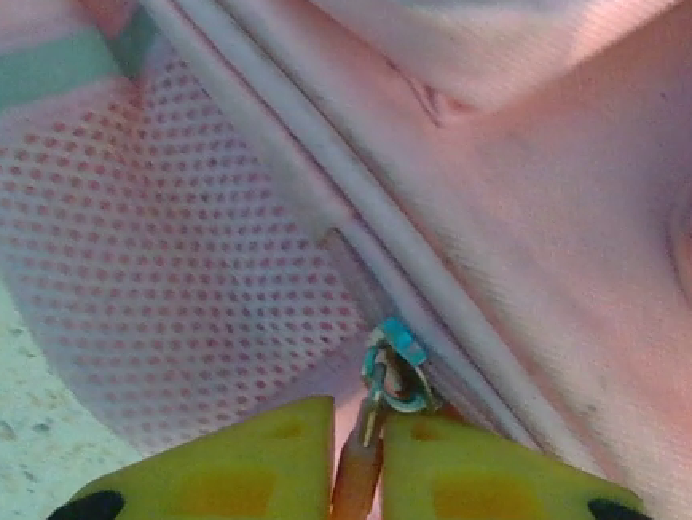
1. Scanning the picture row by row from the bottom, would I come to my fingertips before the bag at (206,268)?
yes
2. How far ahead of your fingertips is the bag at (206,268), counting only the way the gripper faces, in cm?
~2.4 centimetres
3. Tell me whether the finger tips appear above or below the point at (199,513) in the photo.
above
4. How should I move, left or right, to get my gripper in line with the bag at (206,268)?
left
